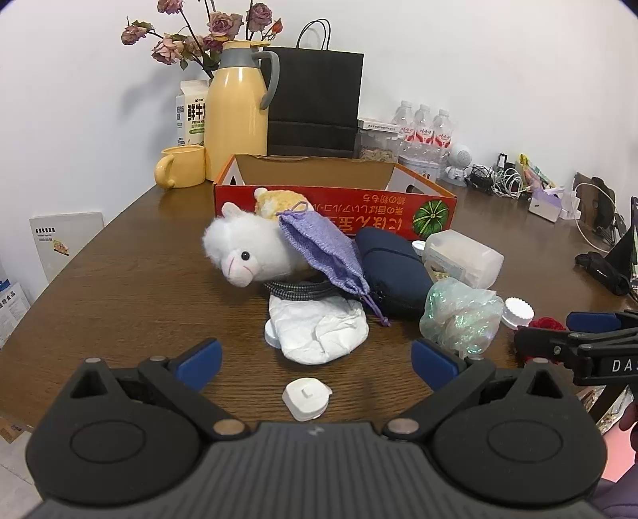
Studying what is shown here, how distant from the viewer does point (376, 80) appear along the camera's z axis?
2.377ft

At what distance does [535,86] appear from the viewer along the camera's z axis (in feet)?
2.35

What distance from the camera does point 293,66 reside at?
1.990ft

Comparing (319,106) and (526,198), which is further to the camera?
(526,198)

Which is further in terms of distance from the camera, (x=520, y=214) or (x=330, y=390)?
(x=520, y=214)

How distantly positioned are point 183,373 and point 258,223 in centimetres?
15.4

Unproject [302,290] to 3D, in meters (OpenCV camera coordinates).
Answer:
(-0.013, 0.019, 0.249)

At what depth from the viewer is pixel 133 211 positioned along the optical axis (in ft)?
1.43

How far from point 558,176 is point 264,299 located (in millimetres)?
1310

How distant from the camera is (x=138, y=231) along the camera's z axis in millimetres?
370

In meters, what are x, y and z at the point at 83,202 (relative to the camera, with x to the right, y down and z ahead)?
(-0.819, -0.227, 0.790)

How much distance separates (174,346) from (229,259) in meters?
0.08

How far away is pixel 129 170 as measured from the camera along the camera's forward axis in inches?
30.37

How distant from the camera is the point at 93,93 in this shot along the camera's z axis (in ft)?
2.03

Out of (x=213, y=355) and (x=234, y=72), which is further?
(x=234, y=72)

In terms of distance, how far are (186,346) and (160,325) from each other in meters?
0.04

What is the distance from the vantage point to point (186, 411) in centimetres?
6.3

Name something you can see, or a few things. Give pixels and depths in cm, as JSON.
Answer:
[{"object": "white plush alpaca", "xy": [247, 248], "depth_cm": 22.2}, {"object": "red cardboard box", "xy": [335, 208], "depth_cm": 35.8}, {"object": "small white cap", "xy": [307, 399], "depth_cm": 16.9}, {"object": "wooden table", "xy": [140, 288], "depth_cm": 26.2}, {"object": "purple knit pouch", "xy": [319, 248], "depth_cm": 22.9}, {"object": "navy case", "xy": [395, 272], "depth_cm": 25.9}]
